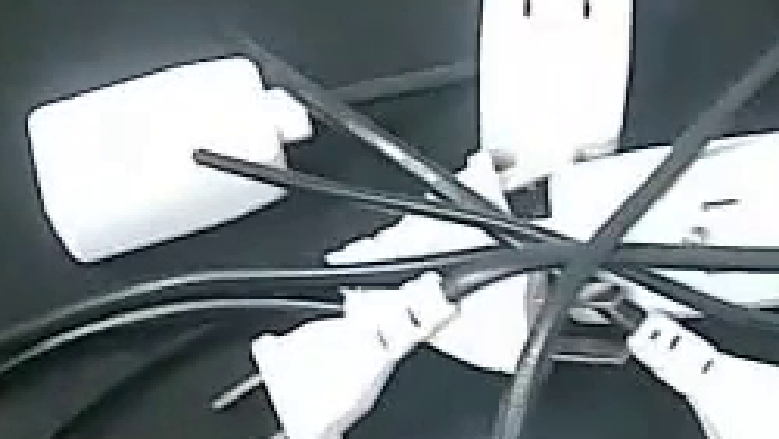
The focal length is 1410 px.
**If a zoomed-in crop is centered on the white socket block located at 123,188 and I want it on the white connector located at 325,375 instead, which way do I slide the crop, right or left?**
right

**Which way, left or right in the camera view, would the white socket block located at 123,188 need to slide to close the horizontal gap with the white connector located at 325,375?**
right

